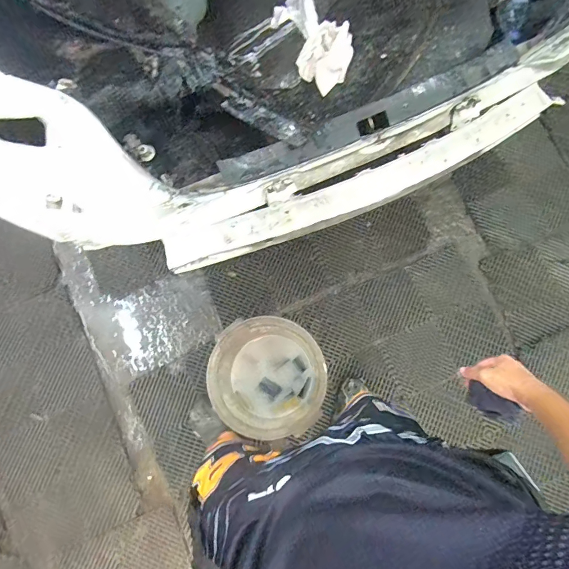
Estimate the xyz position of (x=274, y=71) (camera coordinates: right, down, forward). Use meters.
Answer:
(-0.023, -0.490, 0.928)

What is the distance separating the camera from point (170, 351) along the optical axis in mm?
1313

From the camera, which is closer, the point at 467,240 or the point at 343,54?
the point at 343,54

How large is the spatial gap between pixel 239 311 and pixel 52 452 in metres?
0.72

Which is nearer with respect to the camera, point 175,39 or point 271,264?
point 175,39

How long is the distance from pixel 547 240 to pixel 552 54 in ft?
2.33

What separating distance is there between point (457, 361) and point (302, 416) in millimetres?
529

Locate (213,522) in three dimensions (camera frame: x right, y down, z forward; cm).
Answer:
(-8.7, 29.5, 50.1)

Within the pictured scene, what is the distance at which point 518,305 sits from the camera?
1314 mm

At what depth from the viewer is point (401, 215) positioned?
1.38m

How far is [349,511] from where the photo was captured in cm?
34.8

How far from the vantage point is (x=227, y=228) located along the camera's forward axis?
94.6 centimetres

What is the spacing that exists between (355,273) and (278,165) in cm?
69.3

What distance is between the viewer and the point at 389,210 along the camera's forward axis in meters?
1.38

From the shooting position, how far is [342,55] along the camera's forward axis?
2.833 ft

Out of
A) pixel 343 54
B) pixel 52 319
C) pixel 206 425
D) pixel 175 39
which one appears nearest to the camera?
pixel 175 39

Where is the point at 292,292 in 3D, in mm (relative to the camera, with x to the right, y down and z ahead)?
(25, 25, 1355)

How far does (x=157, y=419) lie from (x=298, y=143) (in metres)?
0.98

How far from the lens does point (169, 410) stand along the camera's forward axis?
51.00 inches

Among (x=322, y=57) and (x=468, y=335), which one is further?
(x=468, y=335)

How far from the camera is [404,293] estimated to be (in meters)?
1.36

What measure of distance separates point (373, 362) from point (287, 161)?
2.642ft

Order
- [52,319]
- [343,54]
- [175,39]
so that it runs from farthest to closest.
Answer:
[52,319] > [343,54] > [175,39]
